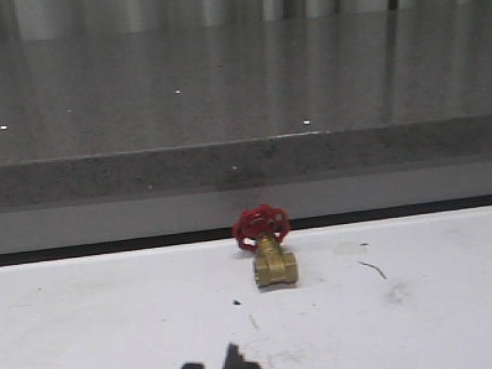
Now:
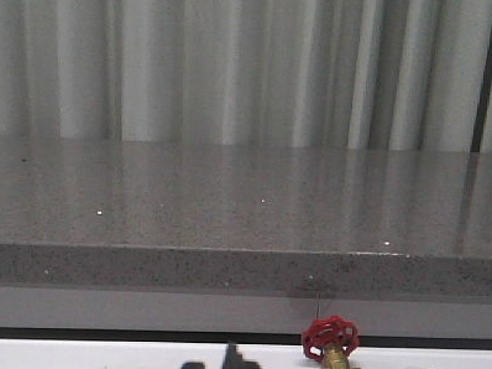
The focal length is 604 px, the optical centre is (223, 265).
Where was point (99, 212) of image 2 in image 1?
[6, 126]
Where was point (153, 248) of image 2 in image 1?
[66, 159]
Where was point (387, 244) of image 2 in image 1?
[308, 123]
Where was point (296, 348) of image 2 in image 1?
[229, 241]
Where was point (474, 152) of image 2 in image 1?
[391, 10]
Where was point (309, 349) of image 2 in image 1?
[242, 241]
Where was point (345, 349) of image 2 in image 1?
[278, 236]
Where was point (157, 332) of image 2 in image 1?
[87, 246]
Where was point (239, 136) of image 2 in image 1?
[148, 22]
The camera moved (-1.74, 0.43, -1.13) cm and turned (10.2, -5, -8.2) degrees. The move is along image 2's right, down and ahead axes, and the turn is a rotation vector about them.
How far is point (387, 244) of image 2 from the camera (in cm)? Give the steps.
Match in image 1: (308, 123)
Lens distortion: small
With the camera's turn undone = (308, 123) rotated by (-10.2, 5, 8.2) degrees = (372, 248)
Disparity in x = 372 - 387 = -15 px
Pixels from centre = 372 - 223 = 149 px
Depth = (focal length * move right - pixels from centre * move ahead) / disparity = (604 * (-1.74) - 149 * (-1.13)) / (-15) = (-1050.96 - (-168.37)) / (-15) = -882.59 / (-15) = 58.8 cm
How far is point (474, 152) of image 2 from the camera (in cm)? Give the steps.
Match in image 1: (391, 10)
Lens distortion: small
With the camera's turn undone = (391, 10) rotated by (-10.2, 5, 8.2) degrees = (465, 152)
Disparity in x = 465 - 474 = -9 px, too small to triangulate
Estimated depth: about 114.8 cm
